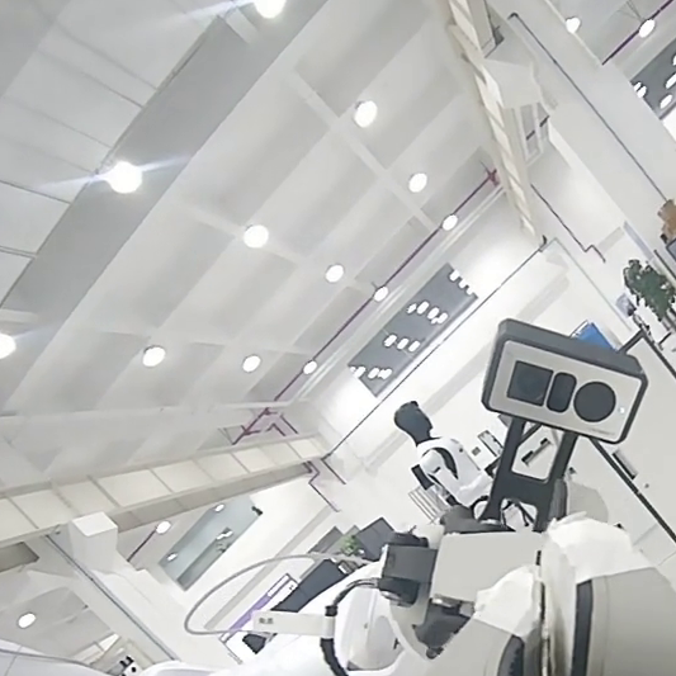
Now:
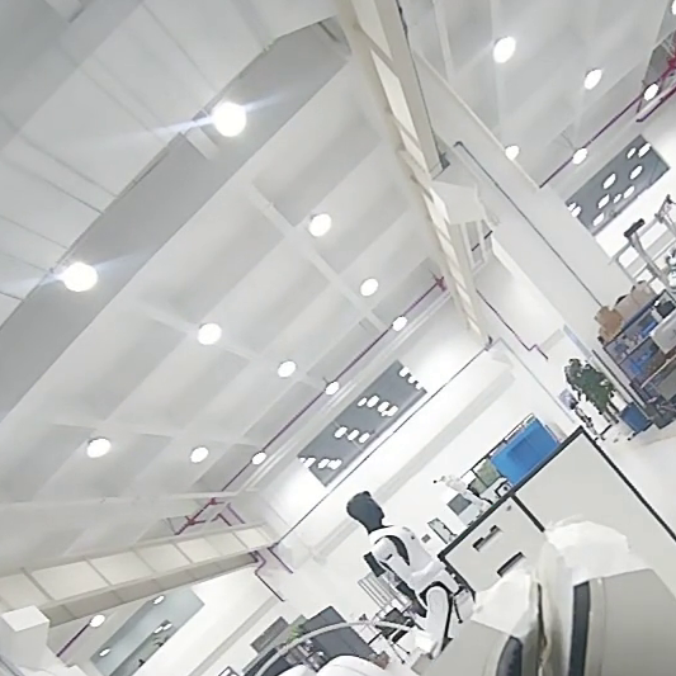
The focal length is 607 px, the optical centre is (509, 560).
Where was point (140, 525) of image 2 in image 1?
[195, 438]
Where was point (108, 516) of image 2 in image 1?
[164, 429]
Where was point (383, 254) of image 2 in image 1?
[433, 144]
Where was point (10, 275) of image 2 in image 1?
[57, 178]
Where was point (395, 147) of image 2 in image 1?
[444, 22]
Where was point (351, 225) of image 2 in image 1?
[399, 112]
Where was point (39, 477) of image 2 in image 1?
[96, 390]
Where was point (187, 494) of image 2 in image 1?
[241, 403]
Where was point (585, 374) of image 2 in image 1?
[645, 277]
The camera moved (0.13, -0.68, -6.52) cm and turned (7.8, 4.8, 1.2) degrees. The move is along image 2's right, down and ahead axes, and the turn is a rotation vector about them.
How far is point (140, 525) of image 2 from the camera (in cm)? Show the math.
Same point in image 1: (195, 438)
Lens distortion: too large to triangulate
Estimated depth ≈ 598.4 cm
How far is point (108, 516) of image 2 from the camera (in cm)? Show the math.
Same point in image 1: (164, 429)
Lens distortion: too large to triangulate
Estimated depth ≈ 551.1 cm
